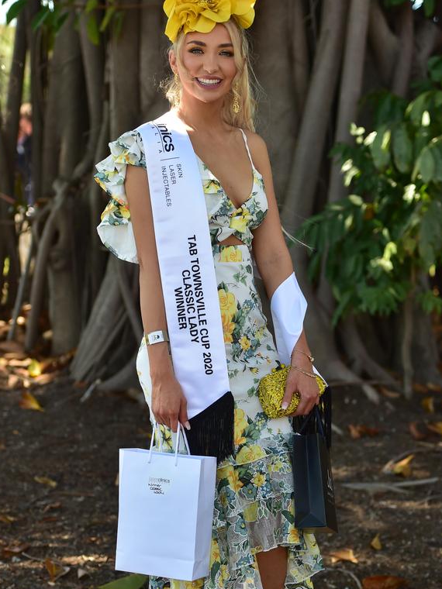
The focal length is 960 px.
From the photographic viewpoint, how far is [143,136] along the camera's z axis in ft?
6.64

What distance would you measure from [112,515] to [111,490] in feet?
0.65

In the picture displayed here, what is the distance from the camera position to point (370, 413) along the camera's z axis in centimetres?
412

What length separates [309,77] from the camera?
4.40 metres

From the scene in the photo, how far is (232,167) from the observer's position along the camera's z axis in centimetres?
213

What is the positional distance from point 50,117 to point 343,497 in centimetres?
255

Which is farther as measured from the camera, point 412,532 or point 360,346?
point 360,346

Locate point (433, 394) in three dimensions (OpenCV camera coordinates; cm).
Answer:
(99, 46, 441)

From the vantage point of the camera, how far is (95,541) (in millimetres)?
3161

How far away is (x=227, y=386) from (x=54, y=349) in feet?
9.89

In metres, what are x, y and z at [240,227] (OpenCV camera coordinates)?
(0.04, -0.15, 2.11)

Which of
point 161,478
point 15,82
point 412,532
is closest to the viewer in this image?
point 161,478

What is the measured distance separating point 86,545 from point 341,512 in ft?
2.99

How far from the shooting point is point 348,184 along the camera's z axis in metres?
3.97

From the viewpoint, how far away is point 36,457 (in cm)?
373

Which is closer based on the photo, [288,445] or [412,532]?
[288,445]

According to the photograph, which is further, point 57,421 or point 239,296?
point 57,421

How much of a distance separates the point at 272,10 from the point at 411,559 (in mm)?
2437

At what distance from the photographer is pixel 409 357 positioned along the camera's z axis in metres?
4.41

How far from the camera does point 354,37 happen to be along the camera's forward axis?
13.7 ft

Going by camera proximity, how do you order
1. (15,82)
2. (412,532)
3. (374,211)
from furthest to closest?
(15,82) → (374,211) → (412,532)

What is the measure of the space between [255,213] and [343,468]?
1.84m

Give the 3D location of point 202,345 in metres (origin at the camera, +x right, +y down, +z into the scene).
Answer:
(-0.04, 0.11, 2.00)
